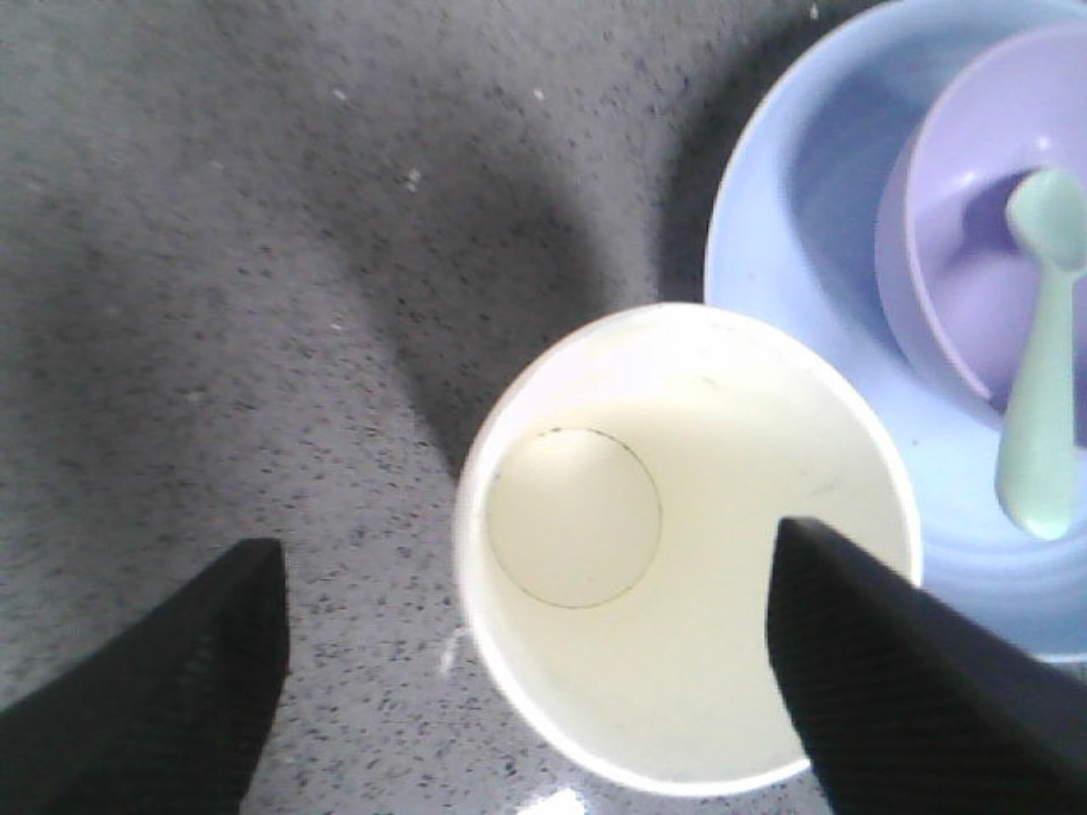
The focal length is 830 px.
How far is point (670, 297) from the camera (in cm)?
28.6
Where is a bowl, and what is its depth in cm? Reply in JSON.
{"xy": [632, 476], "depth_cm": 27.1}
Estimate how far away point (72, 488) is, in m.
0.259
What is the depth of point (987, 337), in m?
0.289
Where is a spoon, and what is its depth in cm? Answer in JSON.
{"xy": [1047, 213], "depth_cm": 29.0}
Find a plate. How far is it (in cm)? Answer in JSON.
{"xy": [790, 245], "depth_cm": 28.2}
